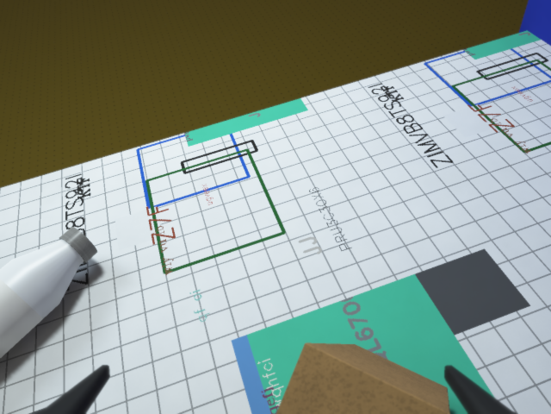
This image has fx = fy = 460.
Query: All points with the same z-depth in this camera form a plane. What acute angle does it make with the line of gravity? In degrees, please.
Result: about 48°
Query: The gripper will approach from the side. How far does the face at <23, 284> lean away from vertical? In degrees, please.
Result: about 55°
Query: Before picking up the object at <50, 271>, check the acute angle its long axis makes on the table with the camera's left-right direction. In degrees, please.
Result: about 53°
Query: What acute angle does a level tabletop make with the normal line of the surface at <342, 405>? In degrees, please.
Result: about 63°
